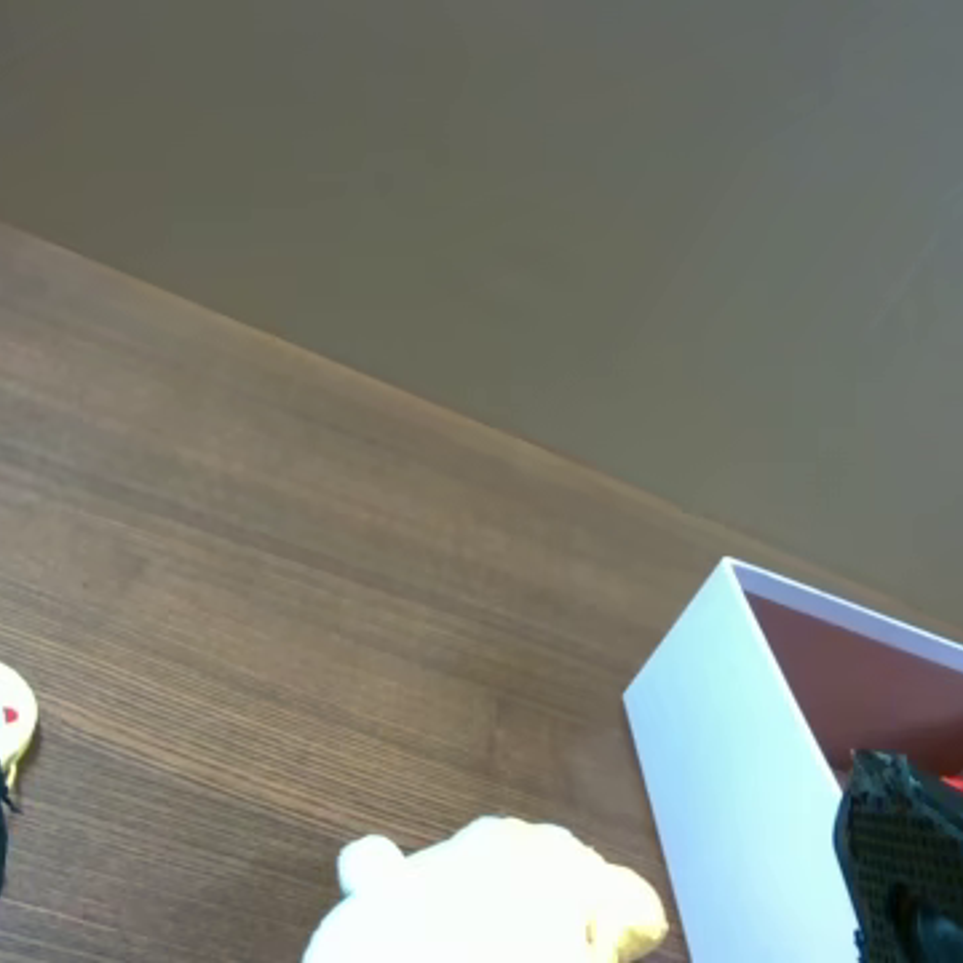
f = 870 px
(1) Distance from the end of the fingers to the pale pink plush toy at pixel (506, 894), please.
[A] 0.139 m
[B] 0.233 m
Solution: [A]
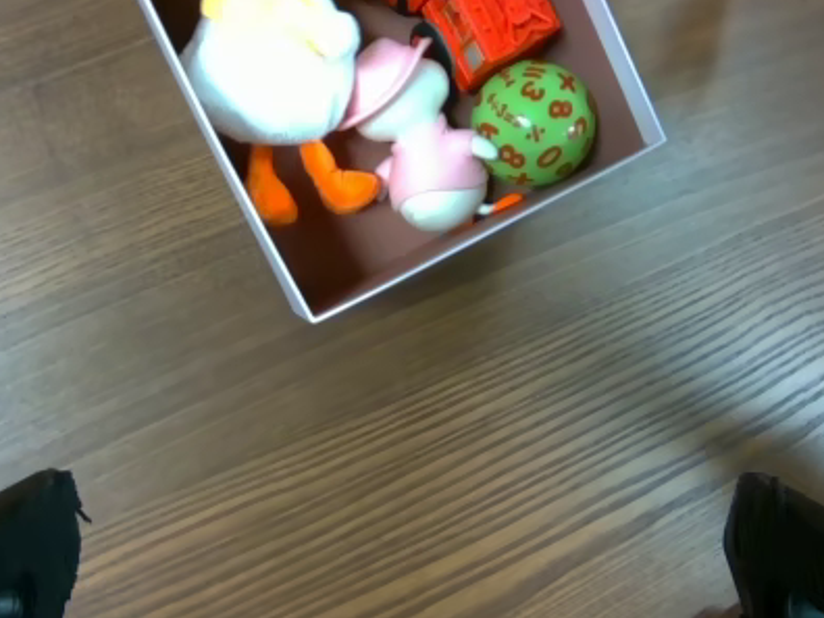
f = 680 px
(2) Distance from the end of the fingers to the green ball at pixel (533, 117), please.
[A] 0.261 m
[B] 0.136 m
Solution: [A]
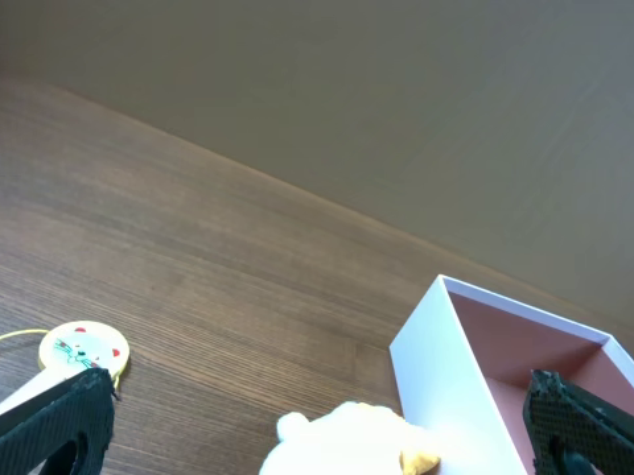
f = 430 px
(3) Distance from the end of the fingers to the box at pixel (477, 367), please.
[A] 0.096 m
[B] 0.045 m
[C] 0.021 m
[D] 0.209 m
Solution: [D]
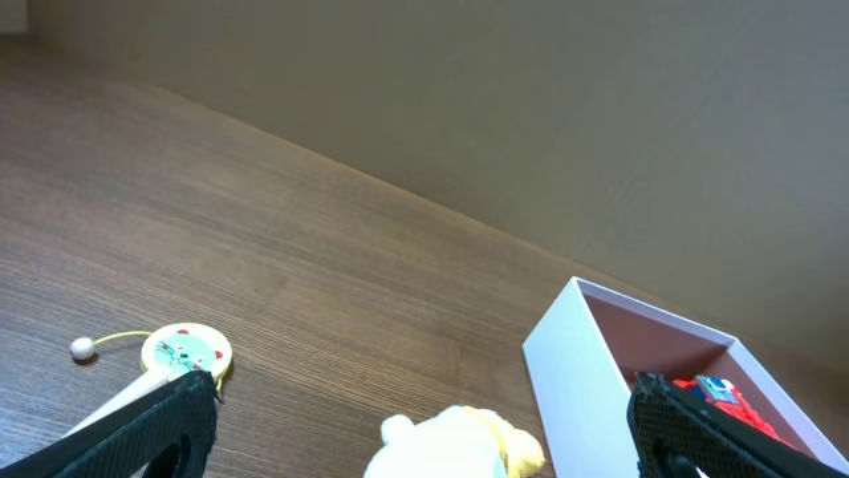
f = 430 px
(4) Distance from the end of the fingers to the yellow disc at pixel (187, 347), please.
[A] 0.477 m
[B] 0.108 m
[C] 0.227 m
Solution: [C]
